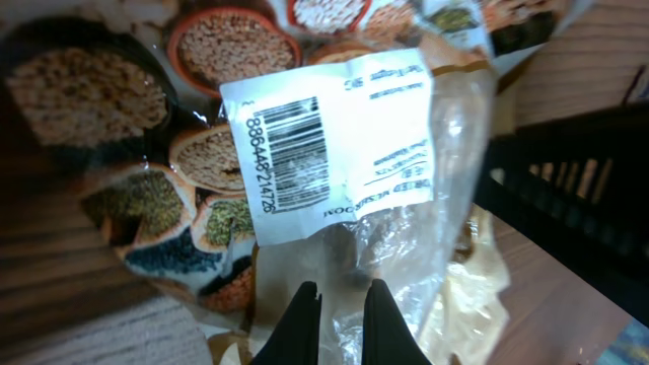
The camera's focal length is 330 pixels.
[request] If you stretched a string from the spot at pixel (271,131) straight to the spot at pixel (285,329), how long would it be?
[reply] 4.4 centimetres
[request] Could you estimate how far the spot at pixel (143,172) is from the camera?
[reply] 7.4 centimetres
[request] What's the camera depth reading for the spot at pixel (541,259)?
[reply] 24.2 centimetres
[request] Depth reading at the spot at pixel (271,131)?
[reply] 7.8 centimetres
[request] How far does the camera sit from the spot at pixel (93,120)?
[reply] 6.7 centimetres
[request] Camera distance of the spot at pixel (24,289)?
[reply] 6.9 centimetres
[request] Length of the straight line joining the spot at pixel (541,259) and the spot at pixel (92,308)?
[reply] 27.1 centimetres
